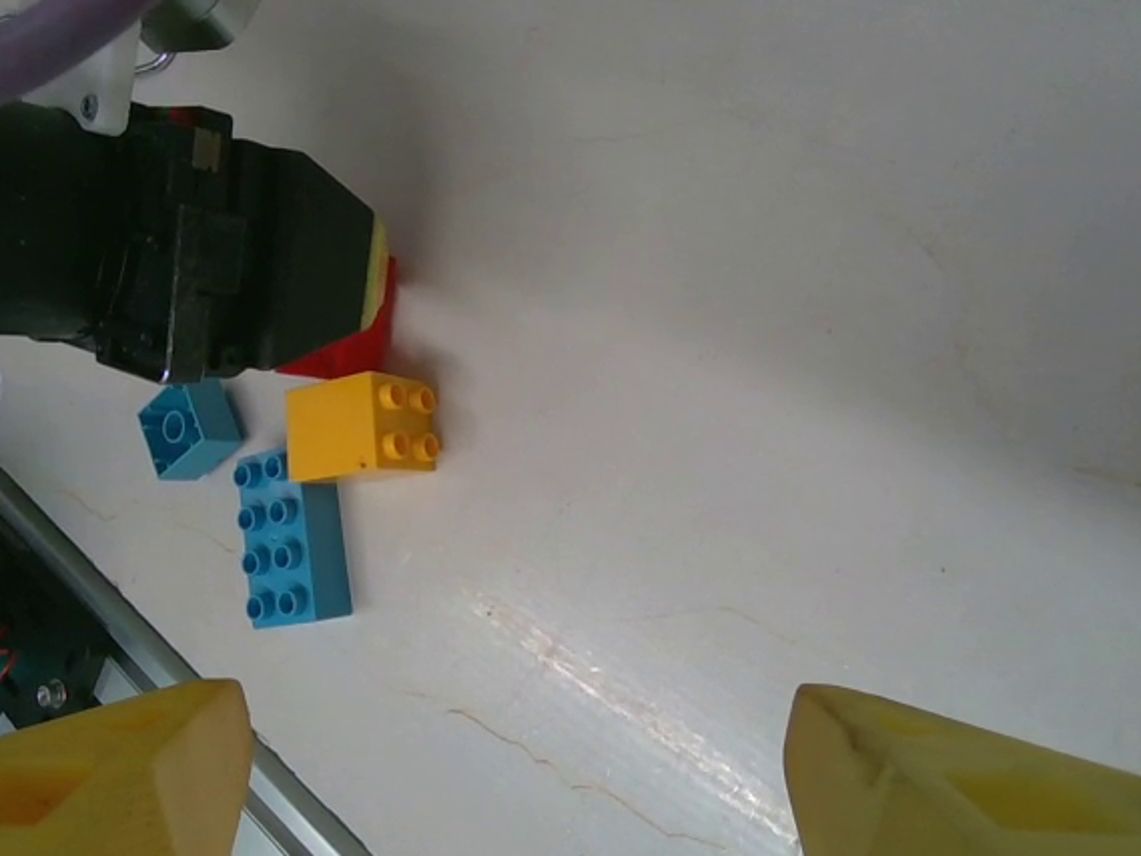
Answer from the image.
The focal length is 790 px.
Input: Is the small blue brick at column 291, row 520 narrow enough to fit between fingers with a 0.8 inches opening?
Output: no
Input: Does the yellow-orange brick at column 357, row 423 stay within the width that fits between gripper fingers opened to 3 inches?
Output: yes
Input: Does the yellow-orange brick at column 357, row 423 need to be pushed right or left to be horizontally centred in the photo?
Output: right
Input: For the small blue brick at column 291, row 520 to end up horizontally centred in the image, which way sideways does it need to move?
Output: right
